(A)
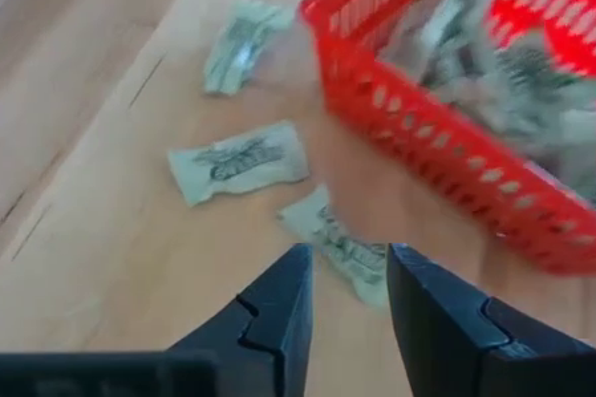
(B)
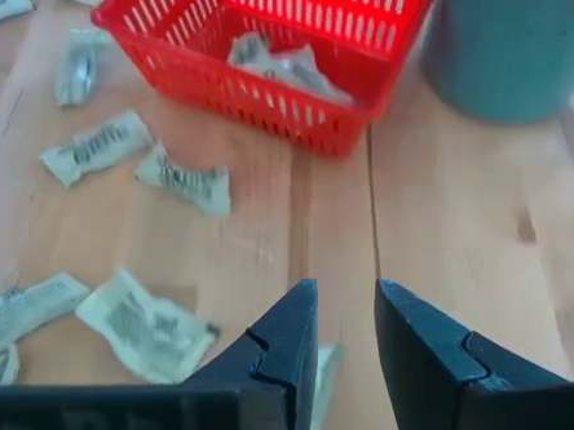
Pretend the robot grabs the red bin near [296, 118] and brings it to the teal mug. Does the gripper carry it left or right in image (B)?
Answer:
right
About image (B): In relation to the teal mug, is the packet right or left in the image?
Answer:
left
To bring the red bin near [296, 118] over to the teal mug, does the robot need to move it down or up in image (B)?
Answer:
up
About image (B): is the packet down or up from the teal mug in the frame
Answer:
down
